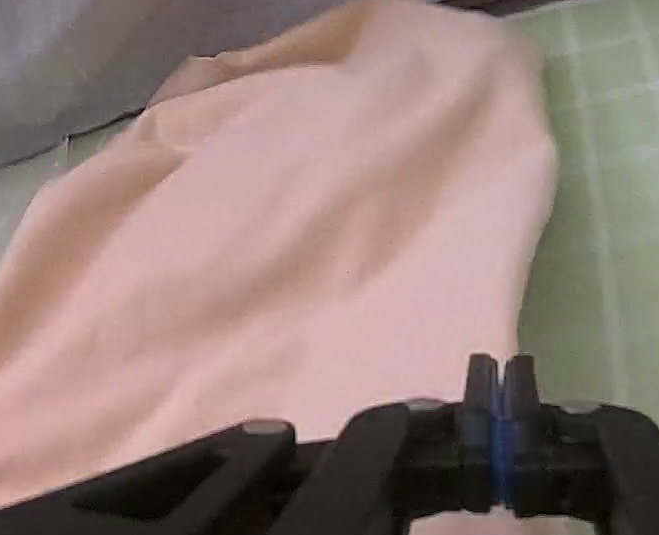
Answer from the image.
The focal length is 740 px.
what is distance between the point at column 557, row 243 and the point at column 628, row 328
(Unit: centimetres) Roughly 5.0 centimetres.
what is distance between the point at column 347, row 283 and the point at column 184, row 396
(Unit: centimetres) Roughly 7.4 centimetres.
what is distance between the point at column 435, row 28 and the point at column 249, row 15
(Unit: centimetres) Roughly 14.9 centimetres.
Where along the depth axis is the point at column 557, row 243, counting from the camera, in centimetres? 28.1 centimetres from the camera.
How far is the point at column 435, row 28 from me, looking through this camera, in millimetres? Somewhere near 346 millimetres.
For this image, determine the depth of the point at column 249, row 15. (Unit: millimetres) About 444 millimetres from the camera.
